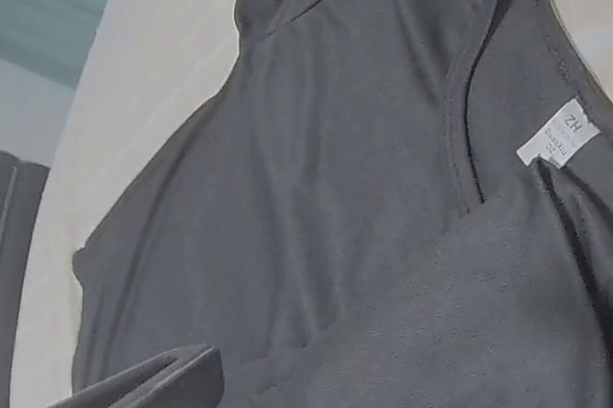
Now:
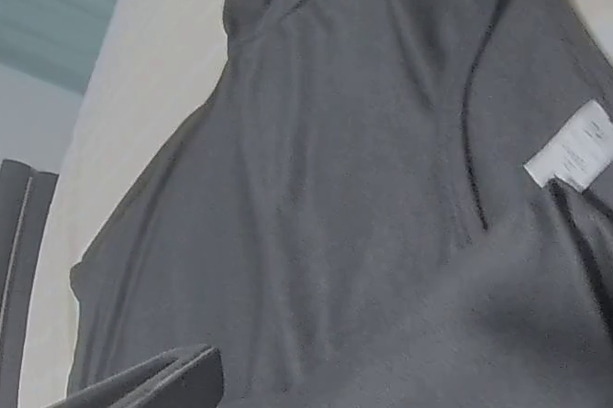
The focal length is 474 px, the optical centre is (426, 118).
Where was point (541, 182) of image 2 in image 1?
[528, 162]
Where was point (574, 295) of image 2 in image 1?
[556, 249]
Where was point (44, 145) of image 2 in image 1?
[31, 135]
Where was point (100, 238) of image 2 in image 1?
[105, 224]
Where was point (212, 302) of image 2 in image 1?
[229, 274]
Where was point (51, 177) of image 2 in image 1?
[40, 168]
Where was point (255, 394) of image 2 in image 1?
[273, 353]
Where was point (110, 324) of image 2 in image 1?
[118, 304]
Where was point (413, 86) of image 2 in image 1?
[421, 83]
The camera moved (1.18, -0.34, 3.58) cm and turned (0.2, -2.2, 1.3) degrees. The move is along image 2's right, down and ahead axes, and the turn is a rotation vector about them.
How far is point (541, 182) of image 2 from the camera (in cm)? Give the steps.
In image 1: (528, 162)
Lens distortion: small
With the camera's turn undone = (528, 162) rotated by (-0.2, 2.2, -1.3) degrees = (548, 162)
Parallax in y = 162 - 182 = -20 px
Pixels from centre = 162 - 118 = 44 px
Depth = (focal length * move down - pixels from centre * move ahead) / parallax = (474 * (-0.34) - 44 * 3.58) / (-20) = (-161.16 - 157.52) / (-20) = -318.68 / (-20) = 15.9 cm
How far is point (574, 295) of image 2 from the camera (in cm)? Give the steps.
In image 1: (556, 249)
Lens distortion: too large to triangulate
Depth by eye ≈ 13.1 cm
